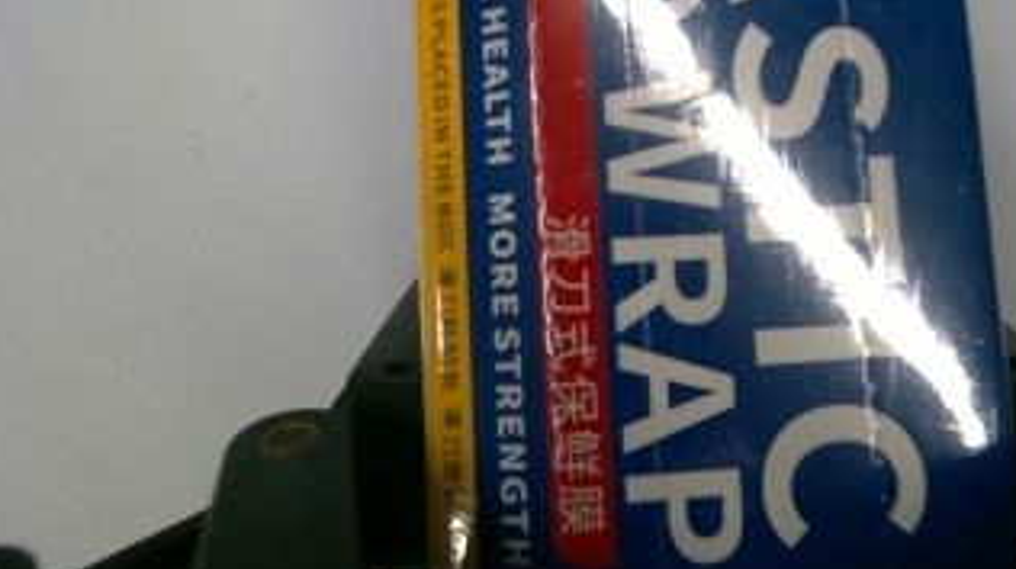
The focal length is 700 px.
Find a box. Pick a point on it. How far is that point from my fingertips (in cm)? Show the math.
Where the fingertips would meet: at (665, 294), depth ≈ 11.2 cm
Box: at (721, 429), depth ≈ 6.6 cm
Forward = object depth − fingertip depth = 6.6 − 11.2 = -4.6 cm
Right of the fingertips ≈ 0.2 cm
Down from the fingertips ≈ 1.0 cm
Total distance = √(forward² + right² + down²) = √((-4.6)² + 0.2² + 1.0²) = 4.7 cm
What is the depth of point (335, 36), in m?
0.124
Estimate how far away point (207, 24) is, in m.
0.124
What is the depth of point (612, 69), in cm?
6.9
